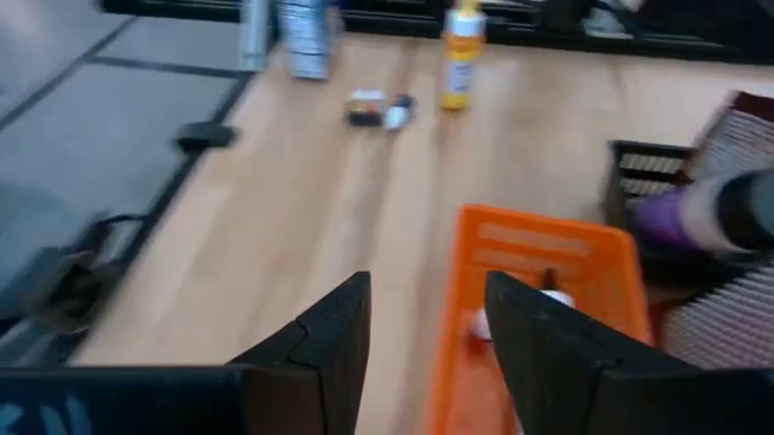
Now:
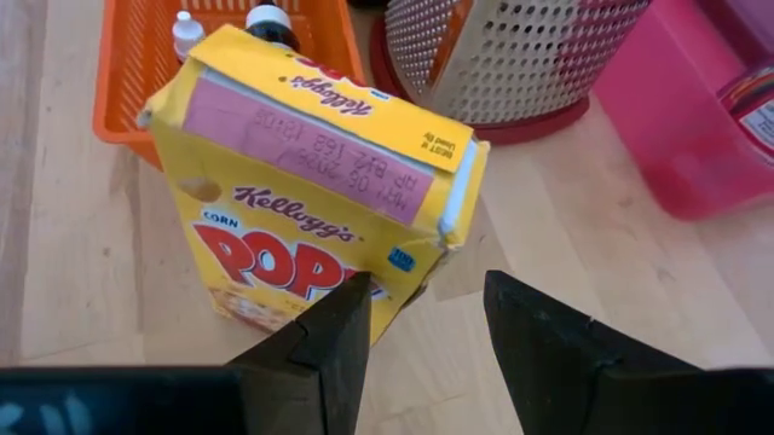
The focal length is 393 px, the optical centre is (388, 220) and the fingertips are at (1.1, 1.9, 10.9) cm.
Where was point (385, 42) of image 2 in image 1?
[666, 320]
